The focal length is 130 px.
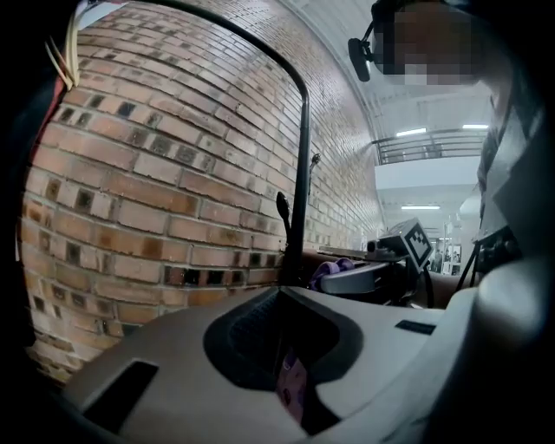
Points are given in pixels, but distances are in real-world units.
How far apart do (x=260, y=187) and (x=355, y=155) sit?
1.517 m

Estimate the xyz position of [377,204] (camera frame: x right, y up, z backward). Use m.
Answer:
(2.414, 0.410, -2.747)

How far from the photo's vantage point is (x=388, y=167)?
248.6cm

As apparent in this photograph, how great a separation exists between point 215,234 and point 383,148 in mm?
4406

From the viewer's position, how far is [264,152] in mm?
449

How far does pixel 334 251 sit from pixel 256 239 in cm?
43.2

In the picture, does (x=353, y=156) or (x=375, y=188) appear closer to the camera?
(x=353, y=156)

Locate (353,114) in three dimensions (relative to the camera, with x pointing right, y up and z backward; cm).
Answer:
(118.0, 168.3, -157.0)

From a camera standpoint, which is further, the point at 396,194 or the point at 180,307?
the point at 396,194

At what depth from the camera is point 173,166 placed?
25.9 centimetres

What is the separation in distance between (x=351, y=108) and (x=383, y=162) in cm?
205.1

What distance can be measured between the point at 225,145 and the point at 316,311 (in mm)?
440

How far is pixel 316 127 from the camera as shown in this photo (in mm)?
724

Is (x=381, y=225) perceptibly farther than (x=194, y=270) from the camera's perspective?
Yes

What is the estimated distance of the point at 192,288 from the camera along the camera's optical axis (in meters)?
0.292

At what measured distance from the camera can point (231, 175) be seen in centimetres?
36.9

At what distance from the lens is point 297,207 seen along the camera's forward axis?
222mm

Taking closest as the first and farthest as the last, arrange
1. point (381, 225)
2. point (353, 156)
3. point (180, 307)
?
point (180, 307) → point (353, 156) → point (381, 225)

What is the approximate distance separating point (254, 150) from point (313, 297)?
18.29 inches

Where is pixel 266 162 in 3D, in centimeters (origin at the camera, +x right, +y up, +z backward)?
(-4.4, 21.6, -45.9)

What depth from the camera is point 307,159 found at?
23.7 centimetres

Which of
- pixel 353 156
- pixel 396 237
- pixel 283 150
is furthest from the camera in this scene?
pixel 353 156

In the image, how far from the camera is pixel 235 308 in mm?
69
